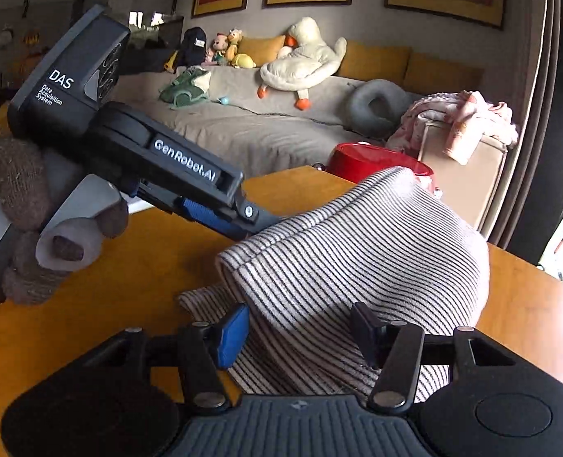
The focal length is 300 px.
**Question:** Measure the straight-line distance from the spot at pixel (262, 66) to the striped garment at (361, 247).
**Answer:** 187.0 centimeters.

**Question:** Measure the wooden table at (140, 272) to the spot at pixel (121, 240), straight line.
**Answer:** 6.3 centimeters.

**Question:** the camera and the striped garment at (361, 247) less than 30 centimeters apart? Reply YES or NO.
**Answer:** YES.

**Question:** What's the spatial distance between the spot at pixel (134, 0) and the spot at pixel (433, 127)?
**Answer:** 306.3 centimeters.

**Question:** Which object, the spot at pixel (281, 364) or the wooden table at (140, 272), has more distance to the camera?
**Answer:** The wooden table at (140, 272).

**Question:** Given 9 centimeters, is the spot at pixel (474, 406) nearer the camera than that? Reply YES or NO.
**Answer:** YES.

